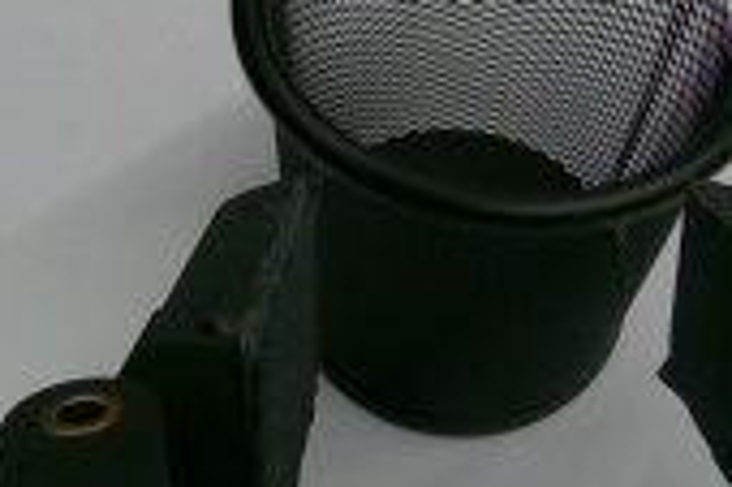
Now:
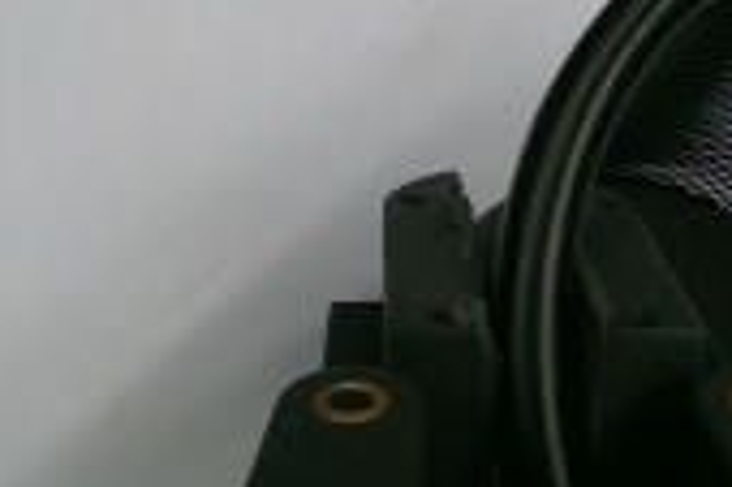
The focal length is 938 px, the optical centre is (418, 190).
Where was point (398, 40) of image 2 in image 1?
hidden
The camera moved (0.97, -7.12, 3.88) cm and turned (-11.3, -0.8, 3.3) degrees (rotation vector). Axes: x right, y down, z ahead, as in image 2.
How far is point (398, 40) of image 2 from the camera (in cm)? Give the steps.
In image 1: hidden, so can't triangulate
Depth by eye ≈ 23.2 cm
